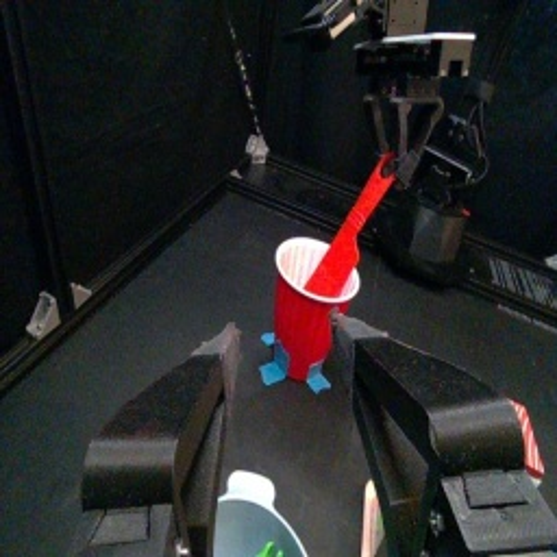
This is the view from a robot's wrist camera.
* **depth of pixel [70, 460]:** 35.6 centimeters
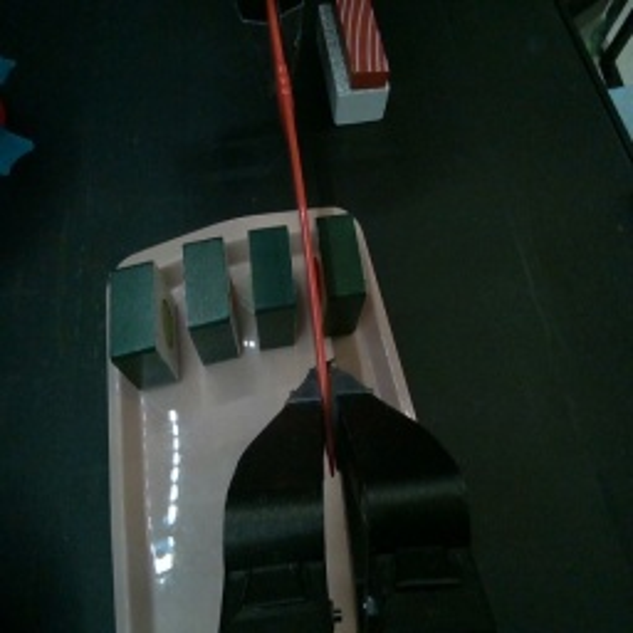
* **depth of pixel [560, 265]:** 29.2 centimeters
